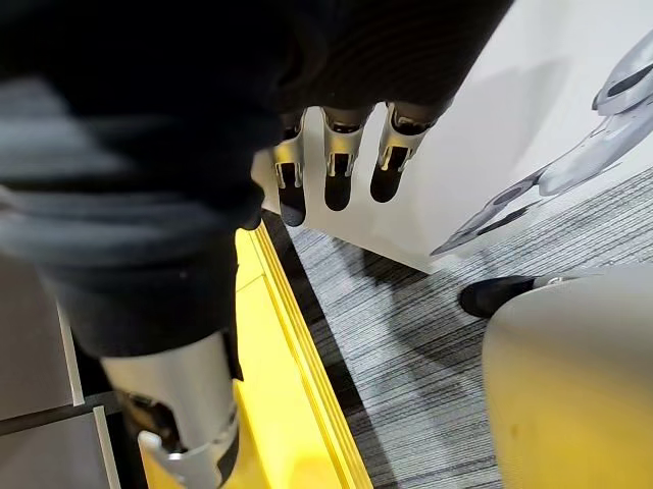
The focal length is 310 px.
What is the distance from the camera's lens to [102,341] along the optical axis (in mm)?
59

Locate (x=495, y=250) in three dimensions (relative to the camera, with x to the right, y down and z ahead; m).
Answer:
(0.307, -0.009, 0.522)

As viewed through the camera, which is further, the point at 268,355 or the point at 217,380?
the point at 268,355

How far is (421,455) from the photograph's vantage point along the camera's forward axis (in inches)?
22.08

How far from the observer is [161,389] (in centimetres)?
6.3

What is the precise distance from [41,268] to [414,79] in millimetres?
81

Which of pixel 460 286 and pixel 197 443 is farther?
pixel 460 286

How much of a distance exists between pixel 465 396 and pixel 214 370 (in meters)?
0.586

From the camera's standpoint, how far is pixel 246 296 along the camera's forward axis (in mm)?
503

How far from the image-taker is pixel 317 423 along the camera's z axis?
1.439 ft

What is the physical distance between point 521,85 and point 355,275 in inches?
20.22

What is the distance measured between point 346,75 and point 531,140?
20.3 centimetres

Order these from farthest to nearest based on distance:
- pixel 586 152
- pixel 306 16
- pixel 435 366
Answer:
pixel 435 366 > pixel 586 152 > pixel 306 16

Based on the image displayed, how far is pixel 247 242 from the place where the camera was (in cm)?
51.0

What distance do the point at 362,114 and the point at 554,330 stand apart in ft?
0.519

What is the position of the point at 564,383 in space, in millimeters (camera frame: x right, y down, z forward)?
(124, 64, 151)

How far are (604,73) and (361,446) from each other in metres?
0.672

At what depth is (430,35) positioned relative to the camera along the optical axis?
0.057m

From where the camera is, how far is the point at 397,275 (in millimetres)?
601

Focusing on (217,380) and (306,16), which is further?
(217,380)

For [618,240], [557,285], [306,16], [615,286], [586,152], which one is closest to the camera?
[306,16]

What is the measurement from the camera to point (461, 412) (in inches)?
21.00

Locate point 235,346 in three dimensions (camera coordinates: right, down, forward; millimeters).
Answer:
(-19, 22, 74)
